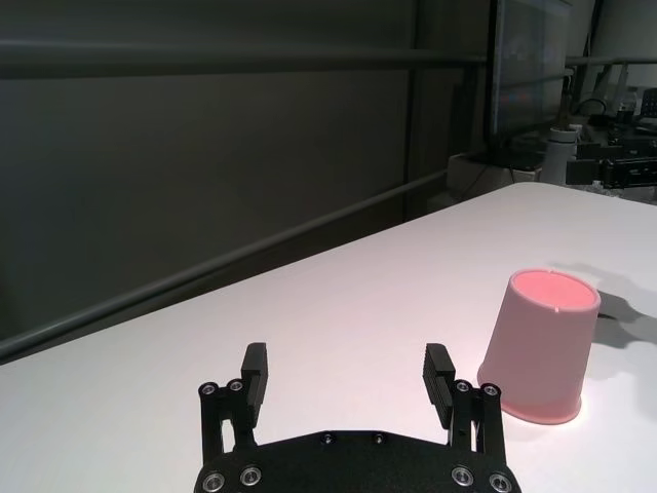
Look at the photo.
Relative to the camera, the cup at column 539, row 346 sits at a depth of 24 cm.
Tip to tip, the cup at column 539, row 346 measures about 10 cm.
